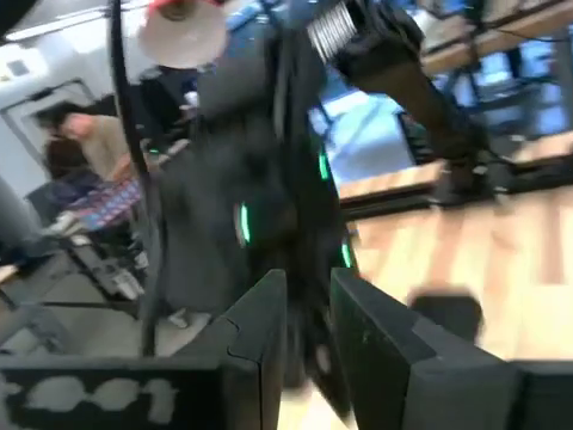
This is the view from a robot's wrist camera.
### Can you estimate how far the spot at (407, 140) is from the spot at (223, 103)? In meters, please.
Best guess: 2.452 meters.

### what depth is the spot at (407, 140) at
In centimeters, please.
250.4 centimeters.

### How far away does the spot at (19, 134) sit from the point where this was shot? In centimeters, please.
Maybe 420.8 centimeters.

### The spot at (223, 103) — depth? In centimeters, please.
That's 22.8 centimeters.

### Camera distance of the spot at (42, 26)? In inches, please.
Somewhere near 174.2 inches.

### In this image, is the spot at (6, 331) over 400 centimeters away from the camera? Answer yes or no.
no

